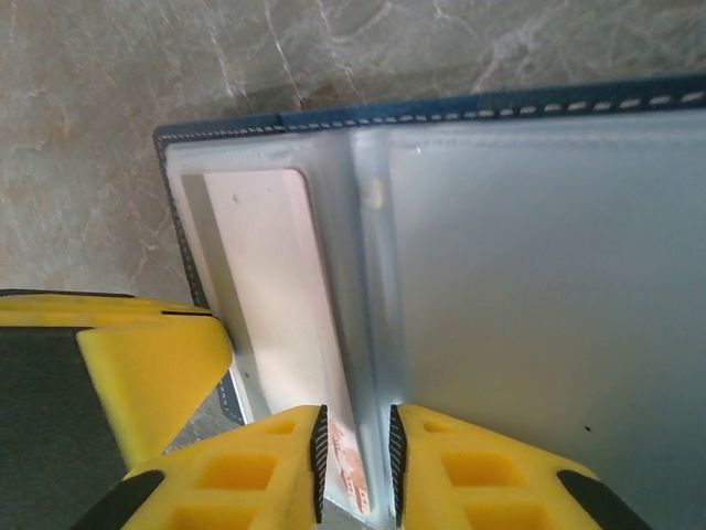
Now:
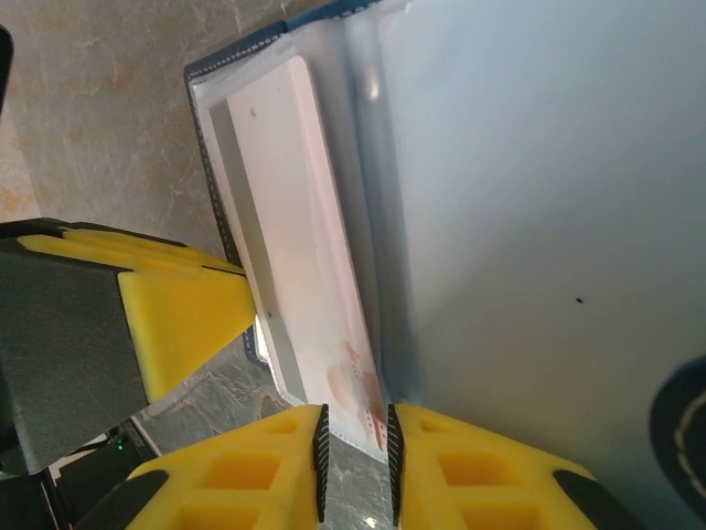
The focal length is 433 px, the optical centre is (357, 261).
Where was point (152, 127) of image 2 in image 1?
[116, 179]
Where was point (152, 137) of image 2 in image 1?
[117, 190]
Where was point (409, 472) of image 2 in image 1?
on the gripper
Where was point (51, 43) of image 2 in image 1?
out of view
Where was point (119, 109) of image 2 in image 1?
[73, 162]
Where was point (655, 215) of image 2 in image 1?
out of view
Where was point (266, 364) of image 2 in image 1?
hidden
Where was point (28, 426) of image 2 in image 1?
out of view
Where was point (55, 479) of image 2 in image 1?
out of view
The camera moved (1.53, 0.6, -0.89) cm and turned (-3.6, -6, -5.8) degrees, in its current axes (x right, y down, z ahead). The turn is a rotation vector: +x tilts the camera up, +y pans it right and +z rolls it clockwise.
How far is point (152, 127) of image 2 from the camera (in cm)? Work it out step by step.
Same point in image 1: (116, 179)
Lens distortion: small
Without the rotation = (116, 179) rotated by (3.6, 6, 5.8) degrees = (179, 134)
Parallax in x = 179 - 152 = 27 px
Pixels from centre = 179 - 357 = -178 px
Depth = (focal length * move right - pixels from centre * move ahead) / parallax = (433 * 1.53 - (-178) * (-0.89)) / 27 = (662.49 - 158.42) / 27 = 504.07 / 27 = 18.7 cm
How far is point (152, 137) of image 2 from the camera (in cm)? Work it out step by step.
Same point in image 1: (117, 190)
Lens distortion: small
Without the rotation = (117, 190) rotated by (3.6, 6, 5.8) degrees = (180, 145)
Parallax in x = 180 - 152 = 28 px
Pixels from centre = 180 - 357 = -177 px
Depth = (focal length * move right - pixels from centre * move ahead) / parallax = (433 * 1.53 - (-177) * (-0.89)) / 28 = (662.49 - 157.53) / 28 = 504.96 / 28 = 18.0 cm
